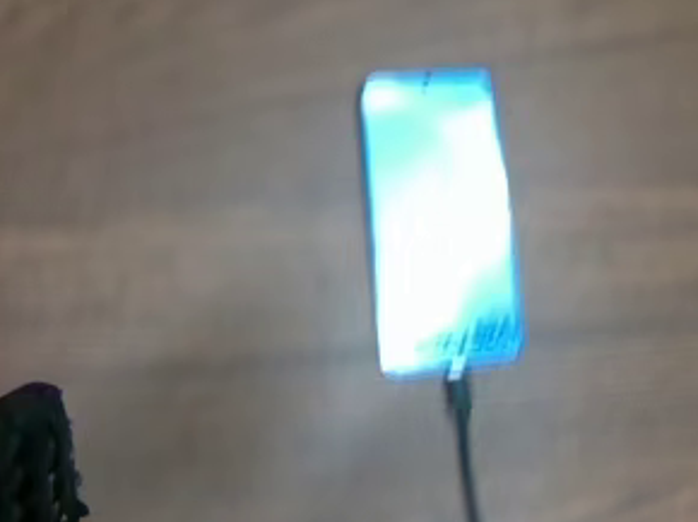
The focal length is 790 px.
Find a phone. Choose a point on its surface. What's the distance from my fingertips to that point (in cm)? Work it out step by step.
Where the fingertips would meet: pixel (446, 427), depth: about 9.5 cm
Phone: pixel (439, 196), depth: about 42.3 cm
Ahead = object depth - fingertip depth = 42.3 - 9.5 = 32.8 cm
Right of the fingertips: about -0.7 cm
Down from the fingertips: about -0.9 cm
Straight-line distance = sqrt(ahead^2 + right^2 + down^2) = sqrt(32.8^2 + (-0.7)^2 + (-0.9)^2) = 32.8 cm
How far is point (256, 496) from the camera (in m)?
0.377
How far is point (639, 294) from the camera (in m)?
0.438
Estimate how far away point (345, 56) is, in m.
0.443
